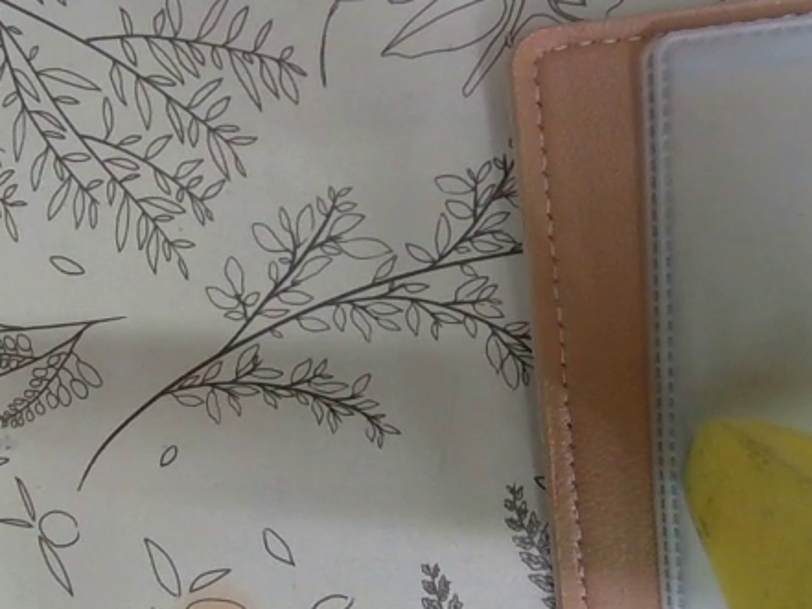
Q1. remaining end effector advance to the card holder at column 579, row 78?
A) 2 centimeters
B) 4 centimeters
A1. A) 2 centimeters

Q2. Which way is the card holder at column 579, row 78 from the fingertips, left or right, and how far?
A) 3 centimeters right
B) 3 centimeters left
A2. A) 3 centimeters right

